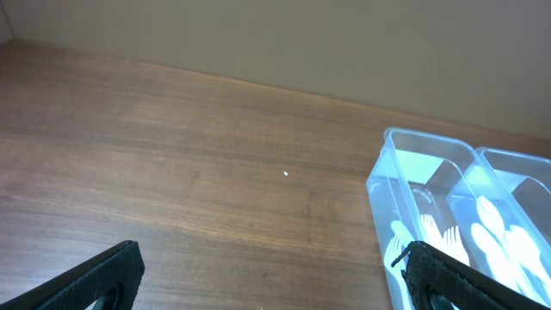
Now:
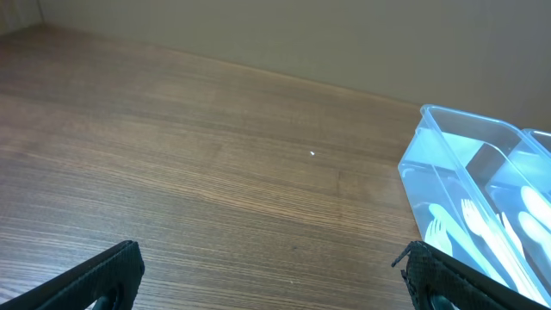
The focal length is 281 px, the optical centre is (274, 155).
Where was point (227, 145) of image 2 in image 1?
[204, 171]
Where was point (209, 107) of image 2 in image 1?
[187, 128]
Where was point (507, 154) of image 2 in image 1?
[463, 171]
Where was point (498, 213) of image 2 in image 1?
[453, 227]
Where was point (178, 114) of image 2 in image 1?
[157, 140]
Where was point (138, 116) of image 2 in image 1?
[117, 145]
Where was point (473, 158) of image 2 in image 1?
[435, 173]
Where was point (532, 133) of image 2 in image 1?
[485, 151]
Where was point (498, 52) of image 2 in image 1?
[466, 60]
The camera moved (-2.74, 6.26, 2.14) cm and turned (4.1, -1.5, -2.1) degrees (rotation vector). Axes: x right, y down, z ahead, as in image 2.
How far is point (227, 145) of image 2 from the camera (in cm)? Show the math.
In image 1: (204, 171)
Lens distortion: small
With the camera's turn undone = (204, 171) rotated by (-4.1, 1.5, 2.1) degrees = (210, 189)
Disparity in y = 189 − 145 = 44 px
Pixels from centre = 189 − 155 = 34 px
Depth = (focal length × move down − pixels from centre × move ahead) ÷ disparity = (281 × 6.26 − 34 × 2.14) ÷ 44 = (1759.06 − 72.76) ÷ 44 = 1686.3 ÷ 44 = 38.3 cm
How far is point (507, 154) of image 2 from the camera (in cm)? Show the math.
In image 1: (463, 171)
Lens distortion: small
With the camera's turn undone = (463, 171) rotated by (-4.1, 1.5, 2.1) degrees = (474, 199)
Disparity in y = 199 − 154 = 45 px
Pixels from centre = 199 − 155 = 44 px
Depth = (focal length × move down − pixels from centre × move ahead) ÷ disparity = (281 × 6.26 − 44 × 2.14) ÷ 45 = (1759.06 − 94.16) ÷ 45 = 1664.9 ÷ 45 = 37.0 cm
